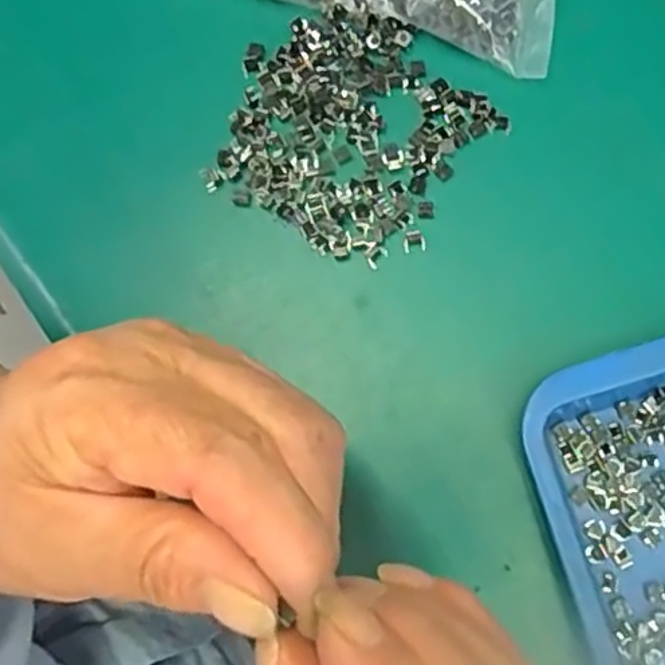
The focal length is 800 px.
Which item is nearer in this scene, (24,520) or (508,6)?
(24,520)

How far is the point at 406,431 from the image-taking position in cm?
30.7

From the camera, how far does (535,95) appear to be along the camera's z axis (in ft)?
1.060

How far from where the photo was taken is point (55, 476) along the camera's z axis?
0.179m

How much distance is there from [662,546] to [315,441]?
0.569 feet

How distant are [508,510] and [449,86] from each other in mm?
175

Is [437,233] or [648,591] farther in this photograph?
[437,233]

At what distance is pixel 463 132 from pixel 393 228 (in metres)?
0.052

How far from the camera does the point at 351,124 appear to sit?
1.079 feet

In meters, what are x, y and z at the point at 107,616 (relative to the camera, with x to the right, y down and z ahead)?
(-0.102, 0.131, 0.395)

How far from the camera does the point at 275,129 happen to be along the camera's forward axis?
33.4cm

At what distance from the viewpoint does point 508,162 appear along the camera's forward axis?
323 millimetres

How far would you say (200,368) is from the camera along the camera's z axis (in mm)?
183

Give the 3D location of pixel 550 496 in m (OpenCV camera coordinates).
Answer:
(0.077, 0.057, 0.274)

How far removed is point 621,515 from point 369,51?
0.702 ft

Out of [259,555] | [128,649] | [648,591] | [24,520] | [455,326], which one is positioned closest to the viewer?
[259,555]

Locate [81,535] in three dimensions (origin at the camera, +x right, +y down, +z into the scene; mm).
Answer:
(-52, 43, 180)

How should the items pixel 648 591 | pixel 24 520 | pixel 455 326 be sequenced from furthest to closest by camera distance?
pixel 455 326, pixel 648 591, pixel 24 520

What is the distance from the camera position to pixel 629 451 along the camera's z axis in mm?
291

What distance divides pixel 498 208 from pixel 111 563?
0.208 metres

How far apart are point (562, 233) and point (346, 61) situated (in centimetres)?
11.7

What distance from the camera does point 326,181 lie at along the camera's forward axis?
0.326m

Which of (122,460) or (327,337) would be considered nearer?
(122,460)
